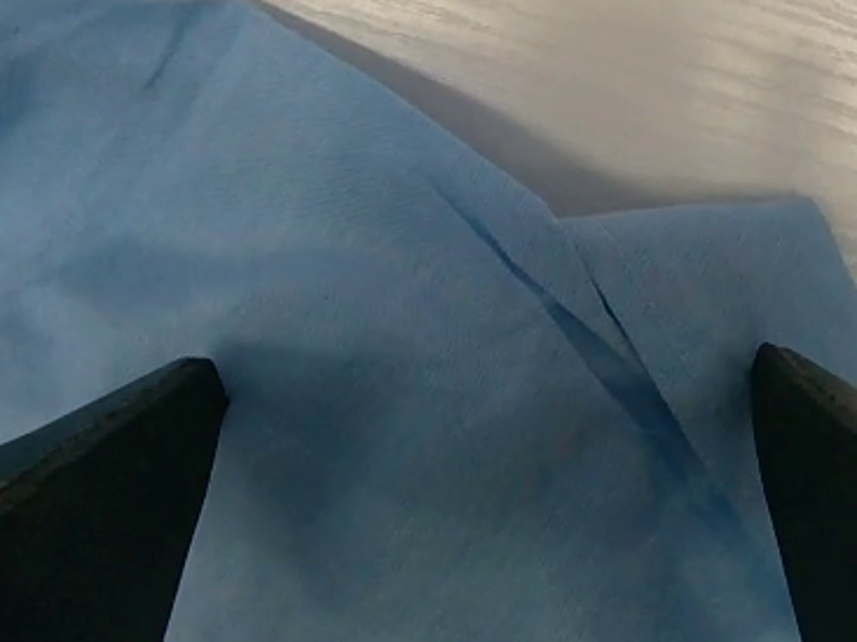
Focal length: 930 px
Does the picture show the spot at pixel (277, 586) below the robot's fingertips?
Yes.
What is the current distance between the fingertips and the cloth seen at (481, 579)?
36 mm.
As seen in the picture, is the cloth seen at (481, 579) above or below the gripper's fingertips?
Below.
